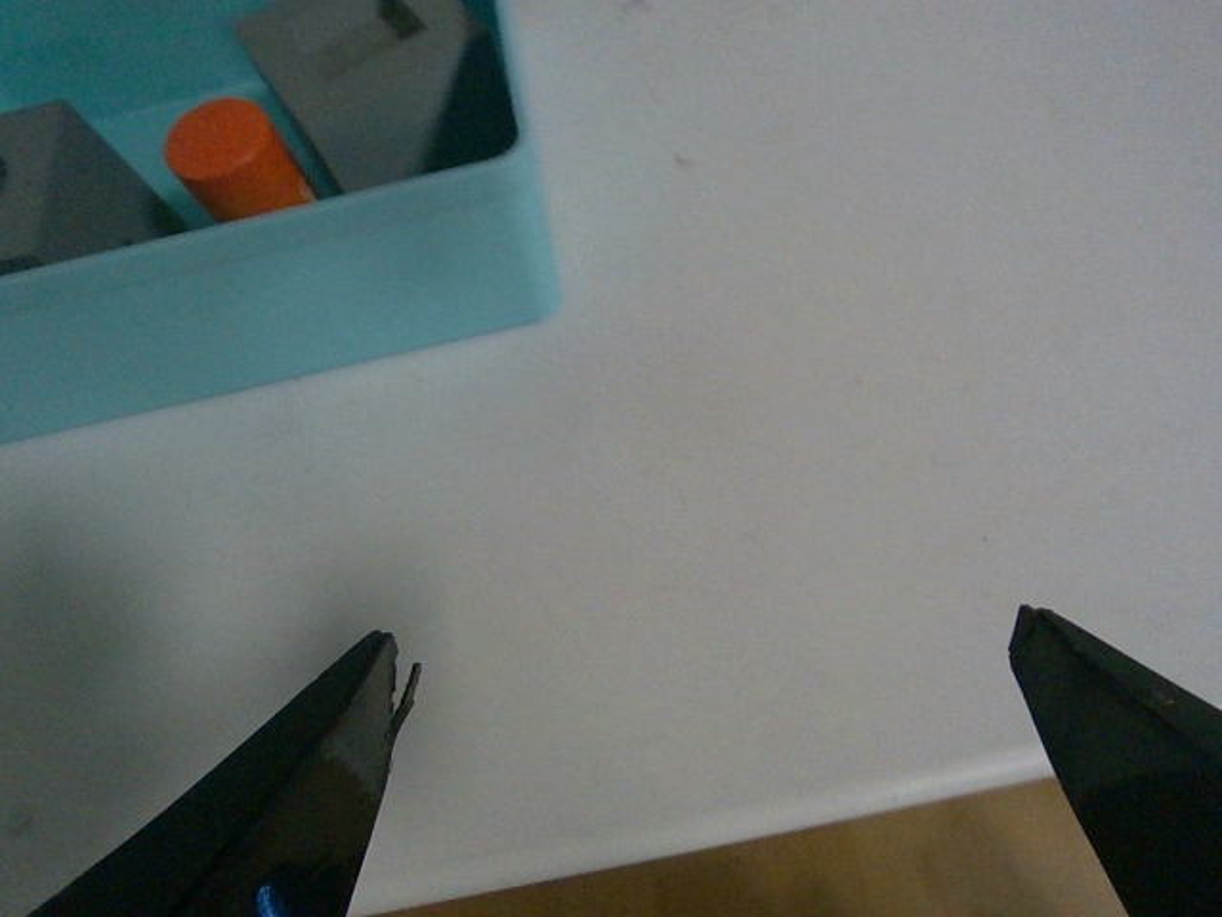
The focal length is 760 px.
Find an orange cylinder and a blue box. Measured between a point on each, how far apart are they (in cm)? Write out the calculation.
Orange cylinder: at (226, 151), depth: about 31.4 cm
Blue box: at (440, 256), depth: about 29.6 cm
Offset across the image: about 10.6 cm
Depth offset = 31.4 - 29.6 = 1.8 cm
Distance = sqrt(offset across the image^2 + depth offset^2) = sqrt(10.6^2 + 1.8^2) = 10.8 cm
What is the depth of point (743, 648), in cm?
28.3
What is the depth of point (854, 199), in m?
0.362
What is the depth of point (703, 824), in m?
0.261
